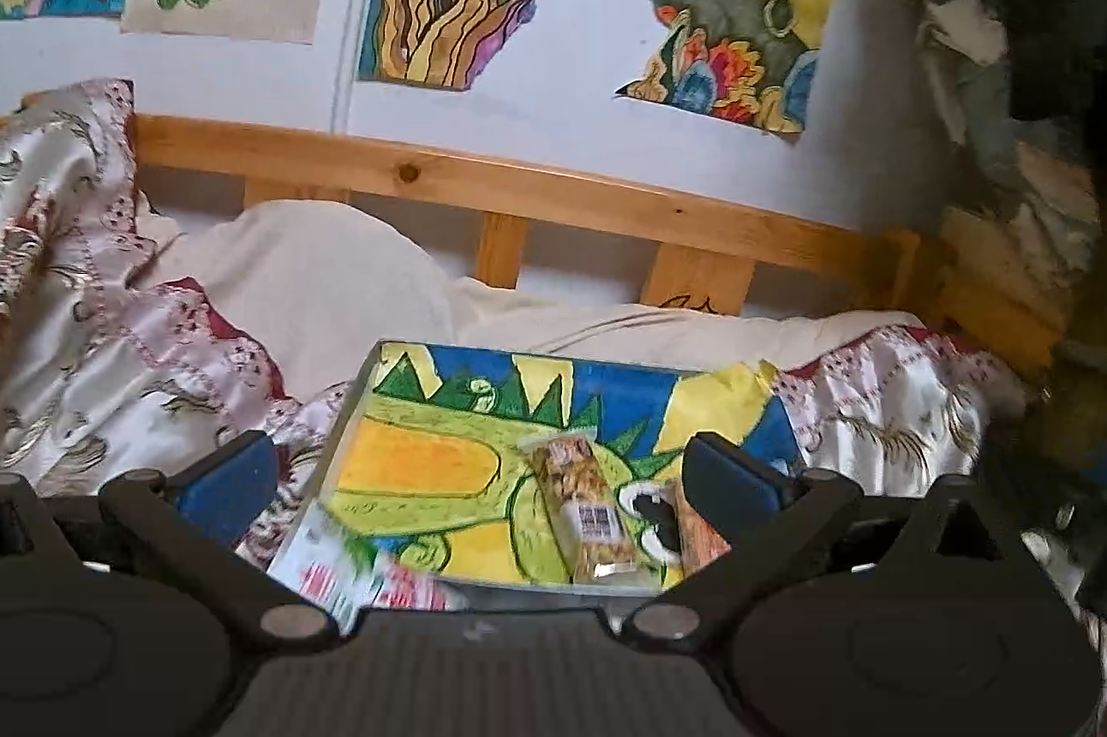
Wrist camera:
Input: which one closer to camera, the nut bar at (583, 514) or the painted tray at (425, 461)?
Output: It looks like the nut bar is nearer.
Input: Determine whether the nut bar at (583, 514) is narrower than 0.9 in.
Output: No
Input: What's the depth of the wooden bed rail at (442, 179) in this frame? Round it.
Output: Depth: 65 cm.
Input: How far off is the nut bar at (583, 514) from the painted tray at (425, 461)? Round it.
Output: Just about 14 cm.
